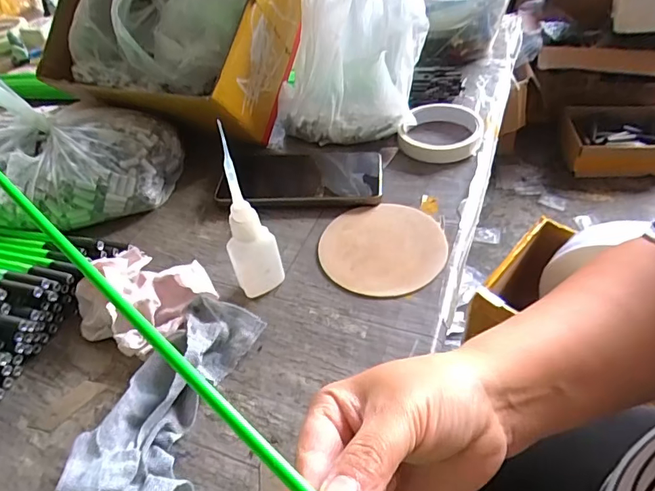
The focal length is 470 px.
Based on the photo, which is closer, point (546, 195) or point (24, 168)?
point (24, 168)

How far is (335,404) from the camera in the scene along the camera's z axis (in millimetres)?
218

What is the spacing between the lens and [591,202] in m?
1.39

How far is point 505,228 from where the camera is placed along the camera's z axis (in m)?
1.40

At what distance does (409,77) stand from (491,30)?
16.8 centimetres

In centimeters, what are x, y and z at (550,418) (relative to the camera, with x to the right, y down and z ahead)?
(11.6, 9.0, 24.3)

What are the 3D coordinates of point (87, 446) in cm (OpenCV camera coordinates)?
(-13.3, 11.1, 26.0)

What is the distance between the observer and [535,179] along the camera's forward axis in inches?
57.35

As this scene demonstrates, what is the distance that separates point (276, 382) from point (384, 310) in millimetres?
96

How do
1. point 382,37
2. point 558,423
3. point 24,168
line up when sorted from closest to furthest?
point 558,423 < point 24,168 < point 382,37

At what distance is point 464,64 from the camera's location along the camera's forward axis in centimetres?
59.3

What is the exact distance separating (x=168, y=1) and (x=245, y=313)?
0.34 m

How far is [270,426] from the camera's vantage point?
303 millimetres

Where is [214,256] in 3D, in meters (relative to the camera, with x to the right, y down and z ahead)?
(-0.100, 0.010, 0.414)

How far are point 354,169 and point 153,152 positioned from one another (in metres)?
0.28

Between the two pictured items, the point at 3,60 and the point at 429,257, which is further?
the point at 3,60

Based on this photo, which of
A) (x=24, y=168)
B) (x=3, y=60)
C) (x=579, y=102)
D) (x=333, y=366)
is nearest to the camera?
(x=333, y=366)

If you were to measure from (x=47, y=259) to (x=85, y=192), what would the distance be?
0.07 m

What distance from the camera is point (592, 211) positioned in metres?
1.38

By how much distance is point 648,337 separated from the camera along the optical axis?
0.26 metres

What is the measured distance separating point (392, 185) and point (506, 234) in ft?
3.44

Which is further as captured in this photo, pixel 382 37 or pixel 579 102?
pixel 579 102

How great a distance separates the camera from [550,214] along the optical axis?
4.589ft
